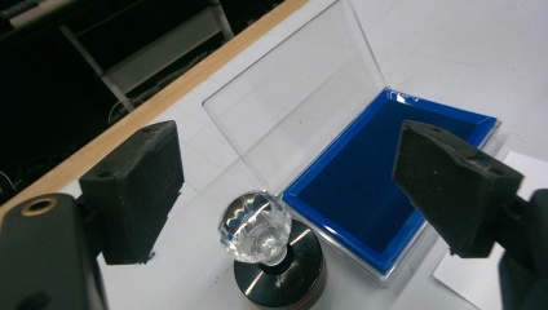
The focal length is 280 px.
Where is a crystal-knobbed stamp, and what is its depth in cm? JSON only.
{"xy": [264, 249], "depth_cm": 12.3}
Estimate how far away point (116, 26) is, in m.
1.375
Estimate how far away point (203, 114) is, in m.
0.326
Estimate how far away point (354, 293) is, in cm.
15.7
